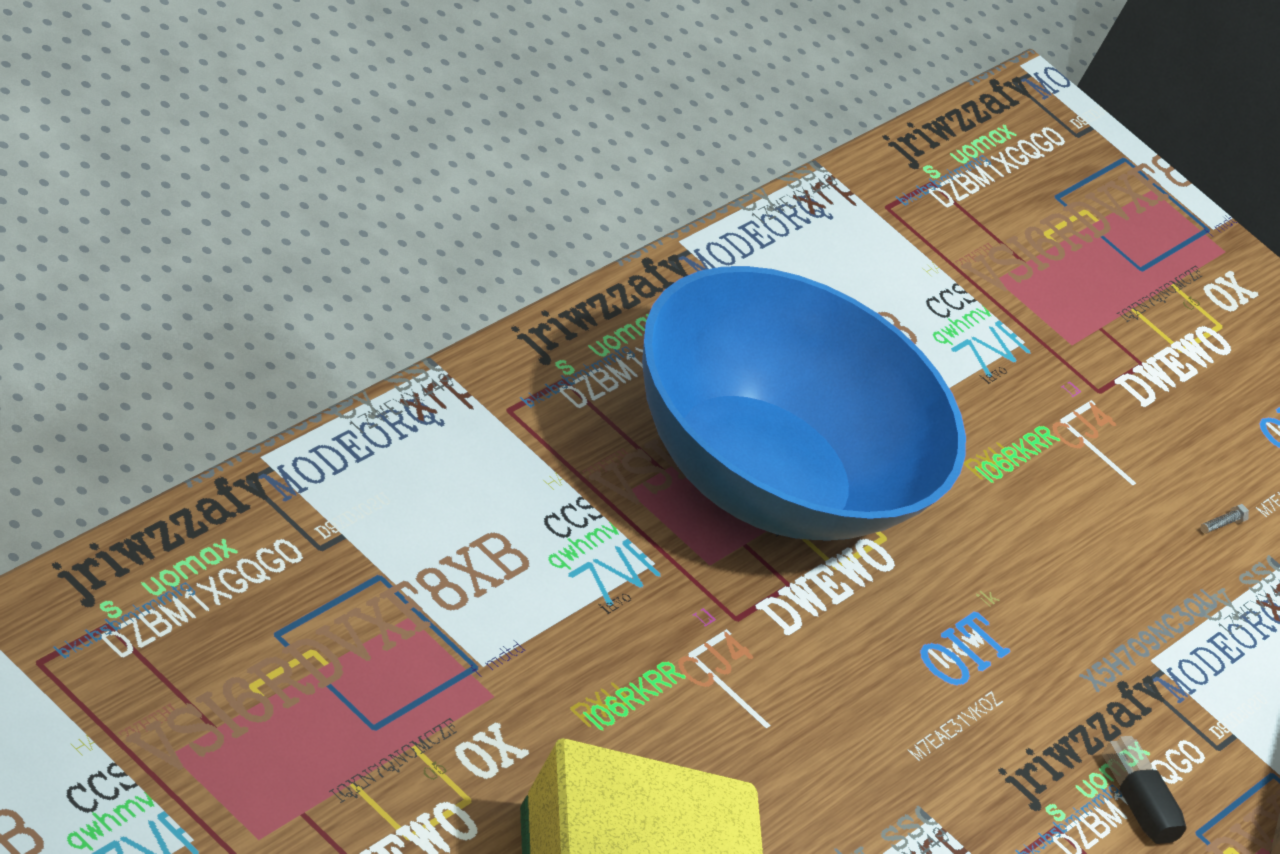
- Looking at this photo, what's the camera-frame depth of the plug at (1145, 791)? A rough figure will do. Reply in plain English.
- I'd estimate 1.5 m.
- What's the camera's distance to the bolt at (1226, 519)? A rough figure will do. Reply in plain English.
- It's 1.7 m away.
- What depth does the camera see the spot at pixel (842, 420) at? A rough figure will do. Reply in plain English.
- 1.6 m.
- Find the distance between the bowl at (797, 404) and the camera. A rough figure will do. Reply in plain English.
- Looks like 1.6 m.
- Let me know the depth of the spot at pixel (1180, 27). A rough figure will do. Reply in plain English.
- Roughly 2.9 m from the viewpoint.
